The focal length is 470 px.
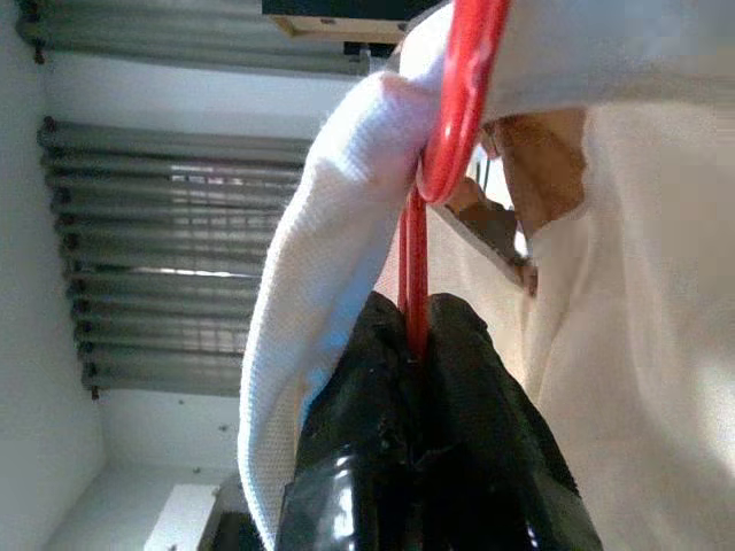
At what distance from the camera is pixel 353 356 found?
0.231ft

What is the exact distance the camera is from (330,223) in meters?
0.062

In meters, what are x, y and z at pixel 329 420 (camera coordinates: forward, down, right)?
(0.065, 0.021, -0.005)

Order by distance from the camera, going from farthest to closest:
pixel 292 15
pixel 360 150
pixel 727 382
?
pixel 292 15 → pixel 727 382 → pixel 360 150

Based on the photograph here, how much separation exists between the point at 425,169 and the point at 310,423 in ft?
0.131

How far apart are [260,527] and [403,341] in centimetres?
3.7

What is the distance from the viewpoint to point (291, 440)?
0.071 metres

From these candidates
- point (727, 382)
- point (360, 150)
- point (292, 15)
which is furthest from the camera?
point (292, 15)

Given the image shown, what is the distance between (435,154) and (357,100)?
1.2 centimetres

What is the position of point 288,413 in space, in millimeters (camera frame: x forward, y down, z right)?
(70, 21, -12)

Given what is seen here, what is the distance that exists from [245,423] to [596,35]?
7.4 centimetres

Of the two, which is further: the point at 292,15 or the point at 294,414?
the point at 292,15

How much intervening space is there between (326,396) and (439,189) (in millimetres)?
34

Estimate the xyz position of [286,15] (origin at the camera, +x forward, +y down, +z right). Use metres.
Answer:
(0.835, -0.465, -0.144)

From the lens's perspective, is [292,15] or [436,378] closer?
[436,378]

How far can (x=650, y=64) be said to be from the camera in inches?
2.59

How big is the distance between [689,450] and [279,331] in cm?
8.9

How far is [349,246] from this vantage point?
2.55 inches

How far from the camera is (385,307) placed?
0.259ft

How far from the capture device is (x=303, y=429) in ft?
0.225

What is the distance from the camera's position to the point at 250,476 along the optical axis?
0.237 ft

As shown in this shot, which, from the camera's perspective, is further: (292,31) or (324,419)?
(292,31)

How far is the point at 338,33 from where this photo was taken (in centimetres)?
98.2
